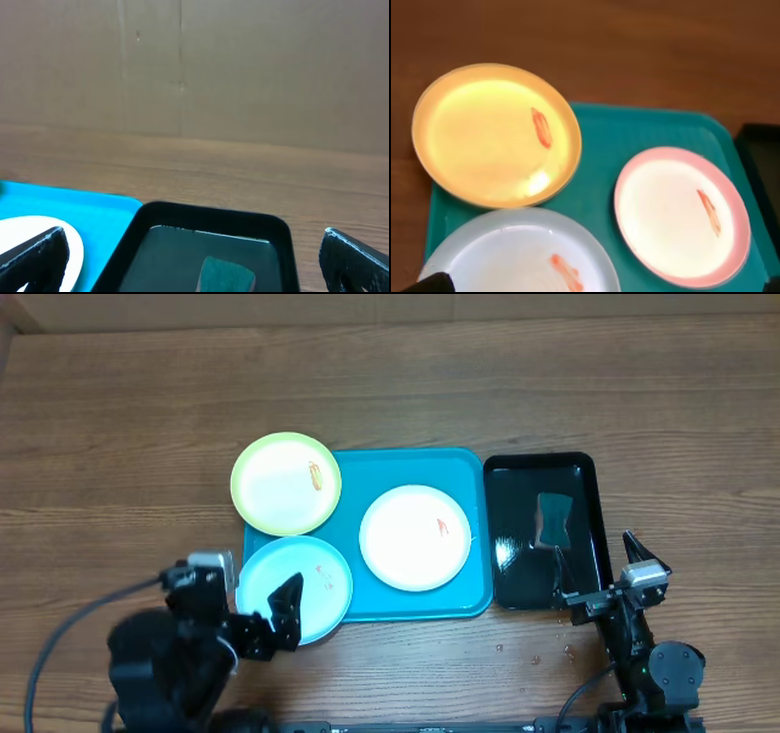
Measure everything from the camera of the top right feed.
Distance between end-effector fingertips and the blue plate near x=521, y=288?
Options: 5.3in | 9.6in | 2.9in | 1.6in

9.6in

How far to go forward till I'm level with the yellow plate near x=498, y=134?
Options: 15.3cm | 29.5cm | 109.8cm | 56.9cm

29.5cm

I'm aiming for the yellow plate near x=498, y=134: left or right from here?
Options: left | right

left

